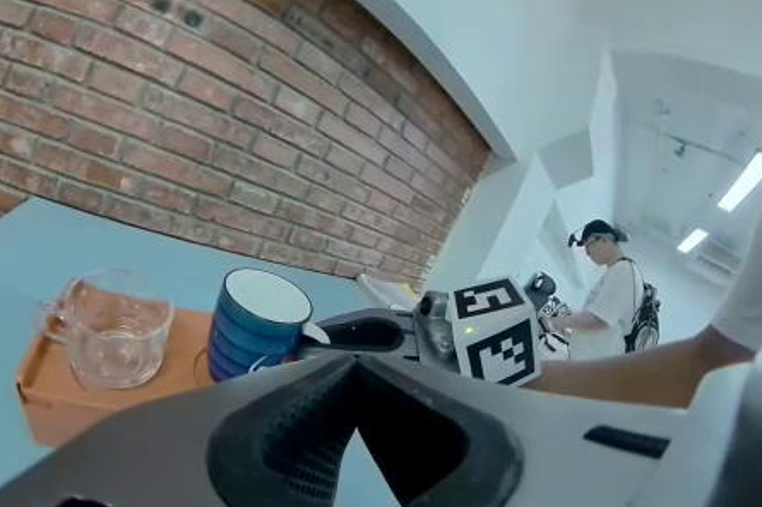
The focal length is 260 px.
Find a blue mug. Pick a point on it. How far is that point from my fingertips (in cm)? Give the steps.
Where the fingertips would meet: at (367, 352), depth: about 11.0 cm
Blue mug: at (262, 316), depth: about 17.8 cm
Ahead = object depth - fingertip depth = 17.8 - 11.0 = 6.8 cm
Right of the fingertips: about -7.1 cm
Down from the fingertips: about 0.7 cm
Total distance = sqrt(ahead^2 + right^2 + down^2) = sqrt(6.8^2 + (-7.1)^2 + 0.7^2) = 9.9 cm
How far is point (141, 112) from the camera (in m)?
0.388
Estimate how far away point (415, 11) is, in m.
0.445
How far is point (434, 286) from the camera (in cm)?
101.4
